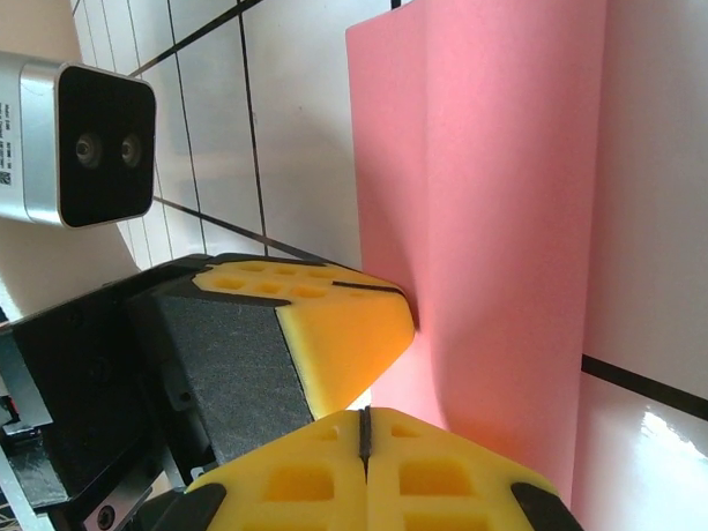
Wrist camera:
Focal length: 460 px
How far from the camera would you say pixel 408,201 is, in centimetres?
12.9 centimetres

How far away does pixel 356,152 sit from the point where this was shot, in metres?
0.145 metres

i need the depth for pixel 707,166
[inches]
2.8 inches

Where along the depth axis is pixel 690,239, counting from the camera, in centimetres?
7.4 centimetres

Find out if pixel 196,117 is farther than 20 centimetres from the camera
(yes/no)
yes

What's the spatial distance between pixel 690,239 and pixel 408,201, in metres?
0.069 metres

